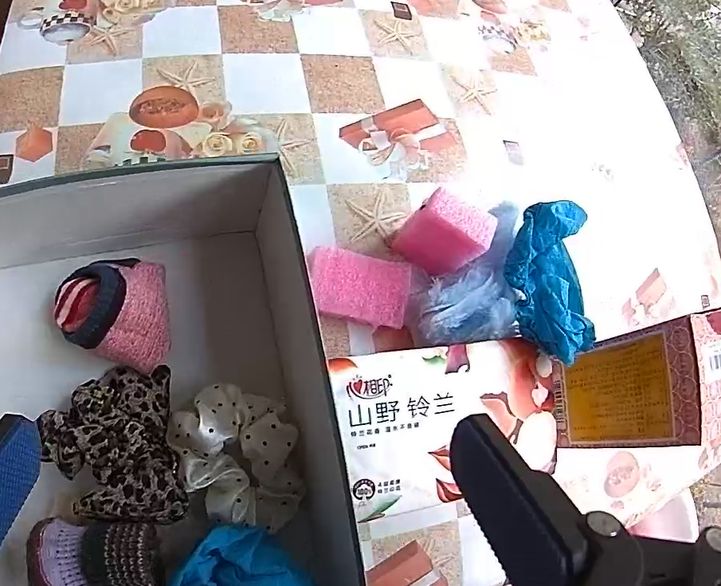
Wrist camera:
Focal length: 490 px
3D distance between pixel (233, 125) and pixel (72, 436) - 24.9 centimeters
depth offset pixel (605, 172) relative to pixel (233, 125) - 12.1 centimeters
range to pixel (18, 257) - 25.7 centimeters
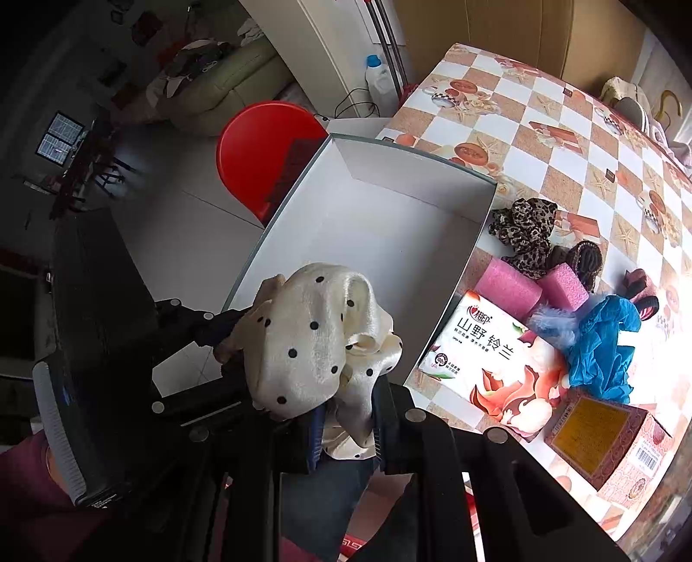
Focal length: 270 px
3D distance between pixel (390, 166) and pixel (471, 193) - 10.3 centimeters
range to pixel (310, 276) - 9.7 centimeters
